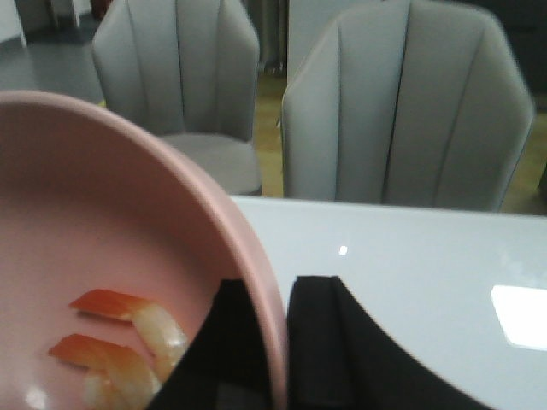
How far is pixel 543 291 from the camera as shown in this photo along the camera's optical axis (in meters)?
0.42

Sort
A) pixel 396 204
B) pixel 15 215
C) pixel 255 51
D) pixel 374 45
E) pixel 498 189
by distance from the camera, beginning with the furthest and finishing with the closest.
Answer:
pixel 255 51
pixel 396 204
pixel 374 45
pixel 498 189
pixel 15 215

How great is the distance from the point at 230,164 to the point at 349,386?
123.3cm

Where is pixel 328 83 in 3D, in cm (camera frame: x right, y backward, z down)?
(12.3, -90.2, -24.0)

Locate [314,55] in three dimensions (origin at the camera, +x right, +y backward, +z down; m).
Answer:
(0.090, -0.890, -0.296)

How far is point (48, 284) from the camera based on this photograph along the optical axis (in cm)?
15.1

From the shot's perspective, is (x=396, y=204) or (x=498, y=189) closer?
(x=498, y=189)

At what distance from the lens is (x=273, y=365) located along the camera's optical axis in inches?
3.18

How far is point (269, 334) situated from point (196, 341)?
0.048ft

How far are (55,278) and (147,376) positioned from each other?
1.89 inches

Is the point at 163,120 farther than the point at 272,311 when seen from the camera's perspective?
Yes

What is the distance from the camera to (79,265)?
0.15 metres

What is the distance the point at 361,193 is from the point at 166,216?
3.036 ft

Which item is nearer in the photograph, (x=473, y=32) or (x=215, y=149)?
(x=473, y=32)

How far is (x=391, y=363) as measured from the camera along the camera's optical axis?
75 mm

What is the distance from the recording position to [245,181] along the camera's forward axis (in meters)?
1.21

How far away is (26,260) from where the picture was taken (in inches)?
5.87

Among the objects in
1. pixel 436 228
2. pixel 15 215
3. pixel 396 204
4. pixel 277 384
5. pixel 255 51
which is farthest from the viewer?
pixel 255 51

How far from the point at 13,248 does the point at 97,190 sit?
0.04 meters

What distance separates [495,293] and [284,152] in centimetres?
56.9

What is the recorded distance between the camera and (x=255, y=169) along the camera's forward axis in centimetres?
127.3

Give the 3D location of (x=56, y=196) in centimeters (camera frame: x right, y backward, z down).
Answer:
(-7.2, -14.3, 0.0)

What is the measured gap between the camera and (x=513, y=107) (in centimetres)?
78.4
